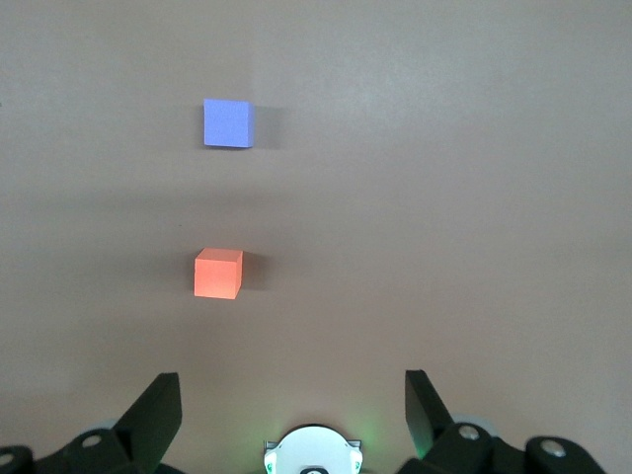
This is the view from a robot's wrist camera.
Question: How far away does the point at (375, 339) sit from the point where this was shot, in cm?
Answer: roughly 67.7cm

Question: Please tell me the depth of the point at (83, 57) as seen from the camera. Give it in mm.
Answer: roughly 543mm

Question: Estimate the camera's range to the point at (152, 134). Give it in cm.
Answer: roughly 57.4cm

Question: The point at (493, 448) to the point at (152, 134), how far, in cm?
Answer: roughly 59.9cm

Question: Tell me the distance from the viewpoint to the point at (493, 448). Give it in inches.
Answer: roughly 3.9in

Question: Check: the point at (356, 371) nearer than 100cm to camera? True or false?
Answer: true

